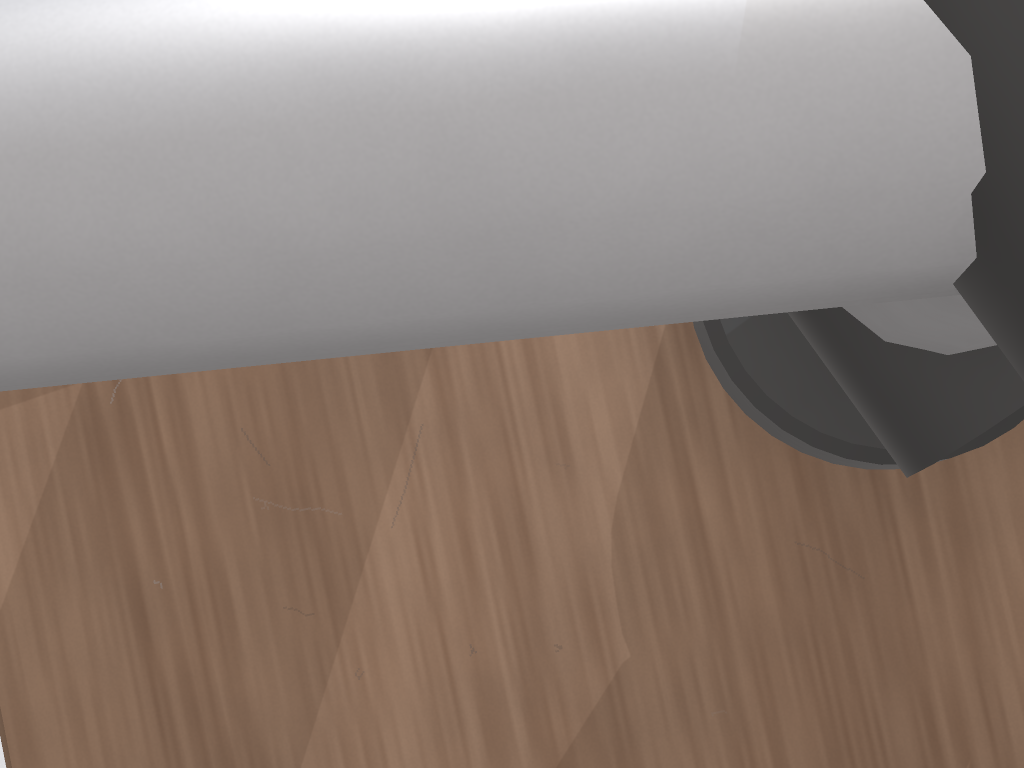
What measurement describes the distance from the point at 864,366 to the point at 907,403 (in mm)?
13

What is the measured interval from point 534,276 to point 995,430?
0.383 meters

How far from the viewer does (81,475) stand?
70.0 centimetres

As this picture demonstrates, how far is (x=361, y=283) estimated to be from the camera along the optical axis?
30.9cm

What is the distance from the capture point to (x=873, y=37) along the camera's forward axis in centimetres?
29.0

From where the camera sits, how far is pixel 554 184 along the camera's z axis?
299 mm

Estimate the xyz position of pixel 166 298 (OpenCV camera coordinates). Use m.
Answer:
(-0.043, -0.011, 0.311)

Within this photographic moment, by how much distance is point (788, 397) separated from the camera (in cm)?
66.7

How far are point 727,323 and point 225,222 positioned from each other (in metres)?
0.376

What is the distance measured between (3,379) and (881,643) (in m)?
0.412

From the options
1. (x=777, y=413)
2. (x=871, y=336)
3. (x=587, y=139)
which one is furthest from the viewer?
(x=777, y=413)

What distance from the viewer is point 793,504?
700 mm

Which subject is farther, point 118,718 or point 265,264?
point 118,718

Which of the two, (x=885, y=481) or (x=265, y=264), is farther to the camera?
(x=885, y=481)

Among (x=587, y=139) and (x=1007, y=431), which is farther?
(x=1007, y=431)

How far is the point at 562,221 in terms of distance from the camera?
0.301 m

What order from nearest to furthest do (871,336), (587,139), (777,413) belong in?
(587,139) → (871,336) → (777,413)

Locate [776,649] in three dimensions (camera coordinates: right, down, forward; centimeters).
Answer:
(7.3, 7.4, 69.6)

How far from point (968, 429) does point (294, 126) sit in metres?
0.309

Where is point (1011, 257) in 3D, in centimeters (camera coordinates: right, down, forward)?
(5.9, -1.5, 29.7)

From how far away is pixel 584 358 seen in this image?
70.3 cm

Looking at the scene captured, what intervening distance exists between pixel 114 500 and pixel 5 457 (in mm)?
33

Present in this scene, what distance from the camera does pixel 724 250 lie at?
304 millimetres
